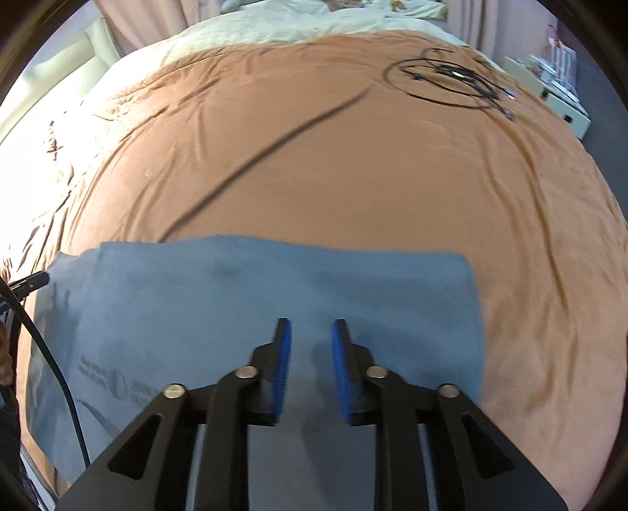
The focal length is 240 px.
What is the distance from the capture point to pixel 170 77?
41.8 centimetres

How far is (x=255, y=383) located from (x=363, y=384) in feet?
0.12

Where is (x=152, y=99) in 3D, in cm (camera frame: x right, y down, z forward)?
(-38.1, -40.1, 40.7)

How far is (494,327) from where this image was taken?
0.461ft

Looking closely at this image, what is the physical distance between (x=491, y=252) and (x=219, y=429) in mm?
214

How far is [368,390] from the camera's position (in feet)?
0.25

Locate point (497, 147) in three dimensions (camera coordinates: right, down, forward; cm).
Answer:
(23.0, -14.7, 21.8)

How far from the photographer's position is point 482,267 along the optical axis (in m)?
0.16

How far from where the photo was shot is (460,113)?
0.25 m

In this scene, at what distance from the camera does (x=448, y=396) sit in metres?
0.07

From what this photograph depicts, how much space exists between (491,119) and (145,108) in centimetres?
67.6

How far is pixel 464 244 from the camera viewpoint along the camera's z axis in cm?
17.2

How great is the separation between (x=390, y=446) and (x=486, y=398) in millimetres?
129

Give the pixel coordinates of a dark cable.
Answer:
[466,75]

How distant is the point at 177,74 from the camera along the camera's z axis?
416 millimetres
